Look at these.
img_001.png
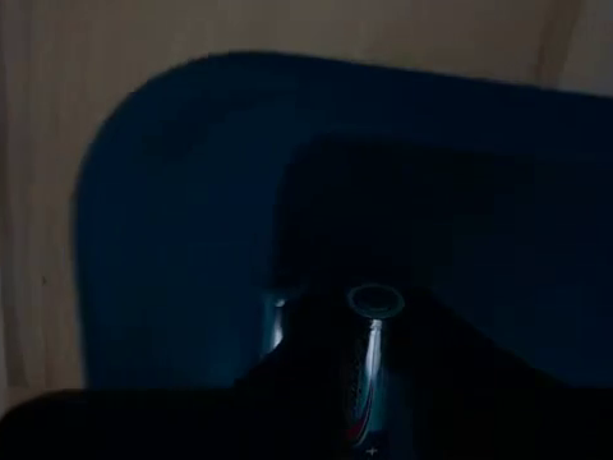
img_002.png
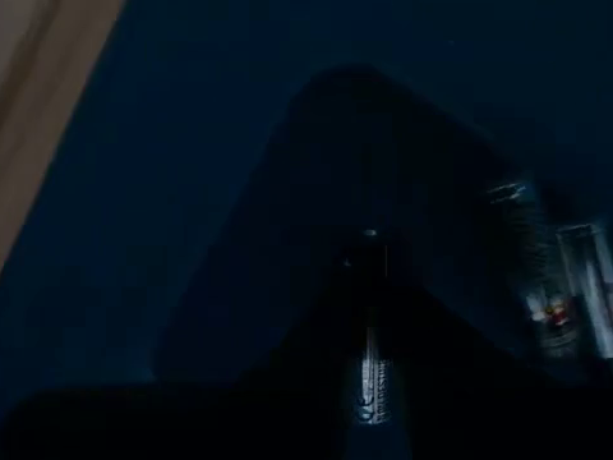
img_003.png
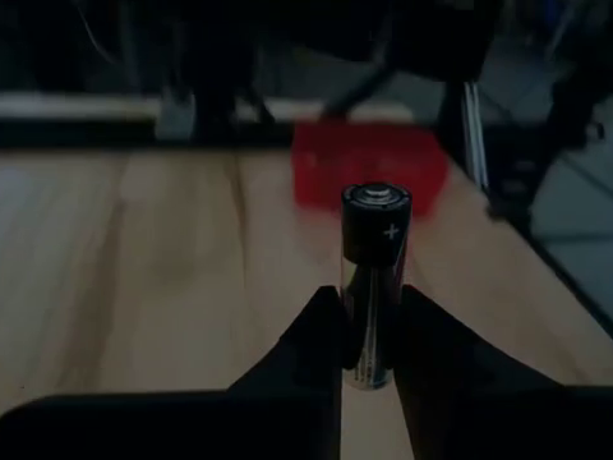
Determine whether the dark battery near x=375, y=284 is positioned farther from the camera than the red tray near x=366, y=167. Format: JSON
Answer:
{"result": false}
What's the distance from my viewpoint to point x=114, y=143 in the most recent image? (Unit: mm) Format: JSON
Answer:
{"result_mm": 578}
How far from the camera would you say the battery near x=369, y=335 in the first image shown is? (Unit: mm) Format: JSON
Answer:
{"result_mm": 89}
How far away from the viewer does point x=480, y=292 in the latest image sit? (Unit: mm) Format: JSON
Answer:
{"result_mm": 406}
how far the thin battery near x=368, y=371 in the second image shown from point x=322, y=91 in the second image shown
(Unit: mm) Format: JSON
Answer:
{"result_mm": 70}
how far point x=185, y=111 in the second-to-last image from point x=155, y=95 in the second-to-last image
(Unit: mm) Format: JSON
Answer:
{"result_mm": 8}
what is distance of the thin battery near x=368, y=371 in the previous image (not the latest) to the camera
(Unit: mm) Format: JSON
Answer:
{"result_mm": 102}
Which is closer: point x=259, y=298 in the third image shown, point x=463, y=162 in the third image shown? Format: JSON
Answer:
{"result": "point x=259, y=298 in the third image shown"}
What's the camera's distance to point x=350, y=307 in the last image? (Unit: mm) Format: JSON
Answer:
{"result_mm": 87}
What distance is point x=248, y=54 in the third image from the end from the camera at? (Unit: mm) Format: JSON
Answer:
{"result_mm": 102}
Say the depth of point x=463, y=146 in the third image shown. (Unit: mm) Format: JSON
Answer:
{"result_mm": 619}
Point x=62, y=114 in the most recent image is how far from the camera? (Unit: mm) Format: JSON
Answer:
{"result_mm": 622}
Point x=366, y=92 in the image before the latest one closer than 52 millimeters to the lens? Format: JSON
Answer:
{"result": false}
